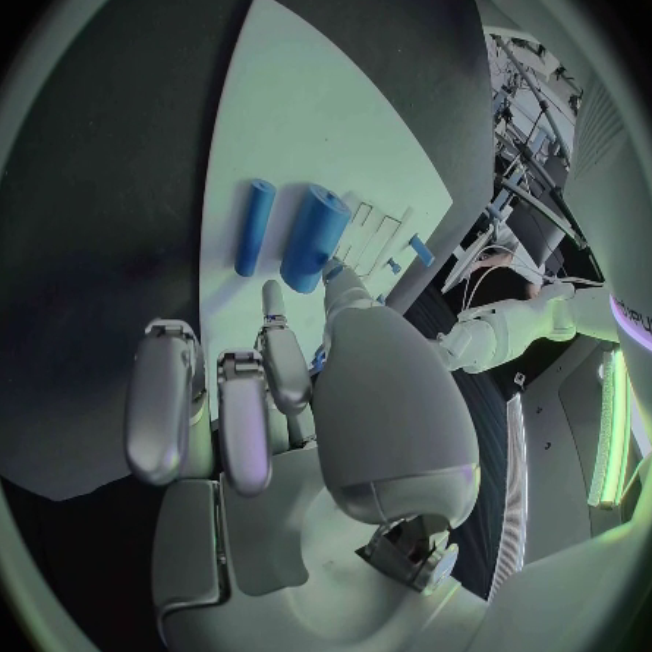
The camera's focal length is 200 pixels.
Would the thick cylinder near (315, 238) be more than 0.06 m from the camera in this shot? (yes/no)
yes
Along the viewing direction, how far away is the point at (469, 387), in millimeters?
1720 mm
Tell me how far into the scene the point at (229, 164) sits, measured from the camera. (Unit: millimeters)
80 mm
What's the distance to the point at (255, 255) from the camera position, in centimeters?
11.5 cm
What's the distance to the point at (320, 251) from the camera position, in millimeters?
127 mm
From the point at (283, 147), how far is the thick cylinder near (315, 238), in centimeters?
4.9 cm
